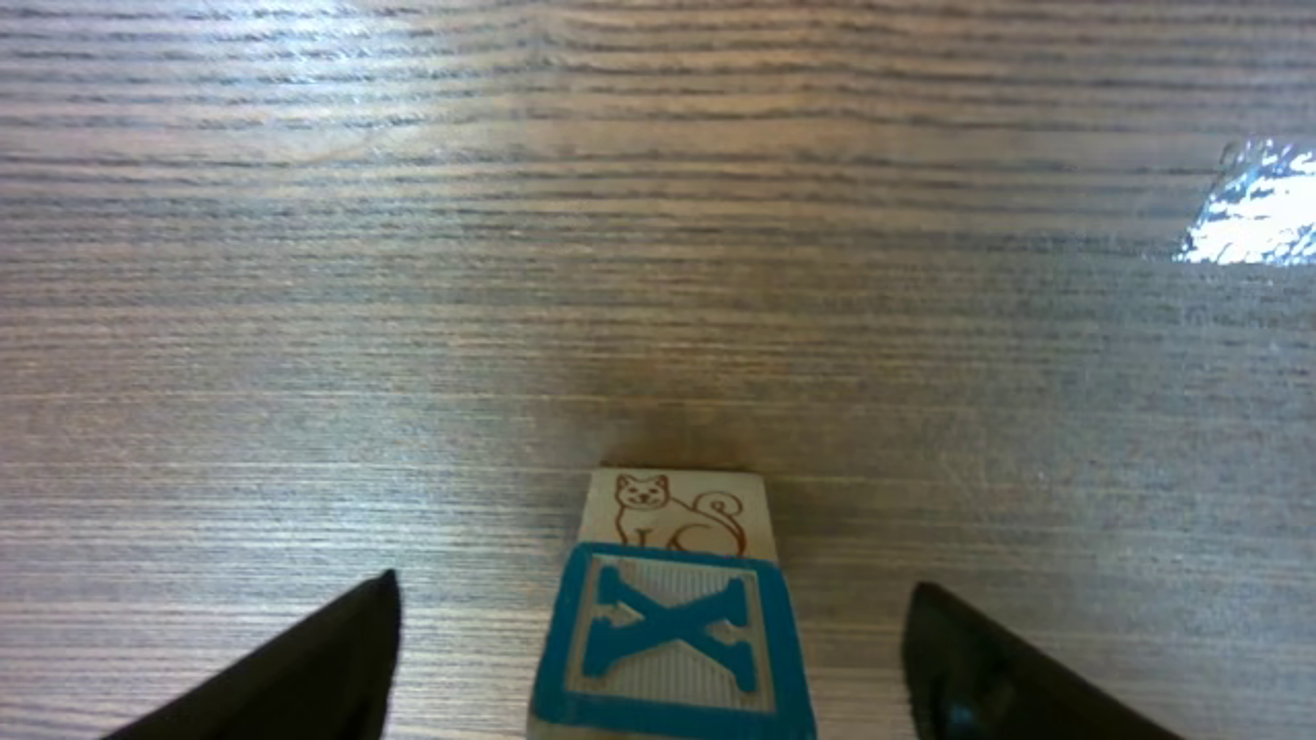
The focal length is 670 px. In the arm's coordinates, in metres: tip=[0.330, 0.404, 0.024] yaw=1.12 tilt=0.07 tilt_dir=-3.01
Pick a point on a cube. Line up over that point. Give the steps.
Cube: pixel (673, 660)
Going straight down, the gripper lands at: (658, 489)
Gap right in the picture ≈ 0.004 m
Gap up in the picture ≈ 0.008 m (measured parallel to the ground, though from here the point appears below the landing spot)
Picture right, in the arm's axes = (cos(yaw), sin(yaw)) = (cos(1.12), sin(1.12)) = (0.436, 0.900)
Picture up, in the arm's axes = (-sin(yaw), cos(yaw)) = (-0.900, 0.436)
Move = gap right × picture right + gap up × picture up = 0.004 × (0.436, 0.900) + 0.008 × (-0.900, 0.436) = (-0.005, 0.007) m
New position = tip + move = (0.330, 0.404) + (-0.005, 0.007) = (0.325, 0.411) m
Length of the move = √((-0.005)² + 0.007²) = 0.009 m
Lined up already (within 0.02 m)? 0.009 < 0.02, so yes
